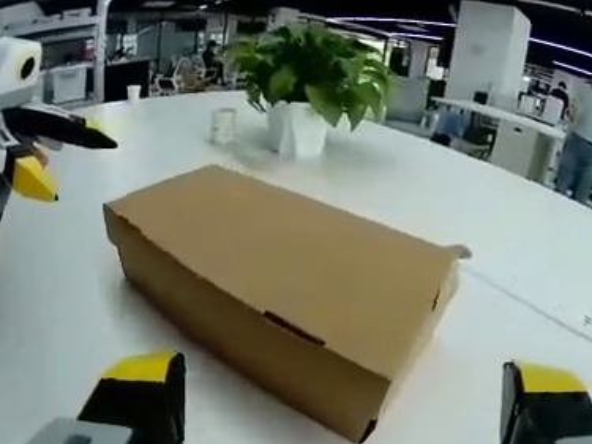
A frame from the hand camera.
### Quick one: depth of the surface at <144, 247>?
It's roughly 0.26 m from the lens.

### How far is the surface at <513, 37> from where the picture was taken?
It's about 3.70 m away.

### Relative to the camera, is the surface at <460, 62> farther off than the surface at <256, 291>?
yes

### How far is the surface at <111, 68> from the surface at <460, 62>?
They're about 4.92 m apart.

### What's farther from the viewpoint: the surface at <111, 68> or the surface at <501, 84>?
The surface at <501, 84> is more distant.

